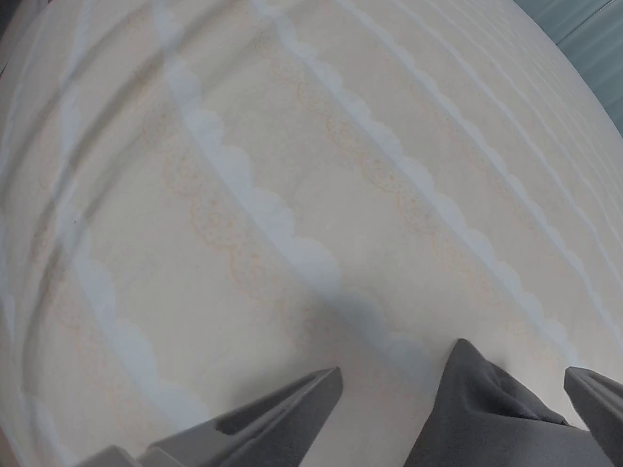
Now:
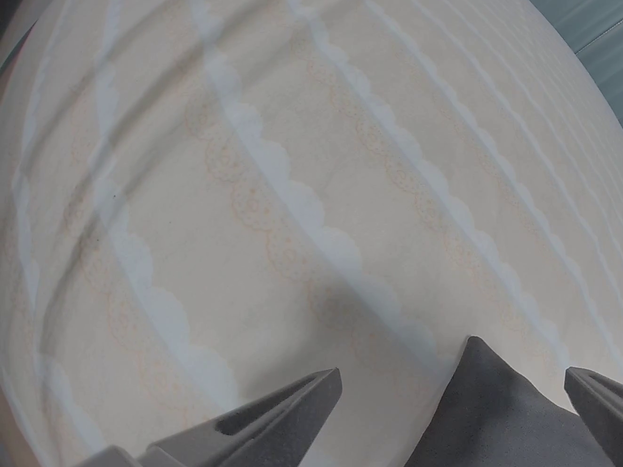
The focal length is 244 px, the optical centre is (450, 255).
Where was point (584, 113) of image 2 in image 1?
[571, 101]
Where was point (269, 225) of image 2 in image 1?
[233, 241]
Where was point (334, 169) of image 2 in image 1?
[304, 171]
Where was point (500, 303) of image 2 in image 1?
[500, 307]
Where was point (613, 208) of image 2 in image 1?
[608, 196]
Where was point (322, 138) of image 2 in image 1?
[289, 139]
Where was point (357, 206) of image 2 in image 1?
[331, 211]
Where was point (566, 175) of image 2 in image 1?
[559, 164]
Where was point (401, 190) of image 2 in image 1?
[380, 190]
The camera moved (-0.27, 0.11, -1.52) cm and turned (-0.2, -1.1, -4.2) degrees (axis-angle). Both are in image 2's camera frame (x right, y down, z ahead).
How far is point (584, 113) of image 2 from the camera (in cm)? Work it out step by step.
In image 1: (571, 101)
Lens distortion: too large to triangulate
Depth: about 43.8 cm
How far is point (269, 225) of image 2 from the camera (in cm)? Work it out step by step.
In image 1: (233, 241)
Lens distortion: too large to triangulate
Depth: about 9.2 cm
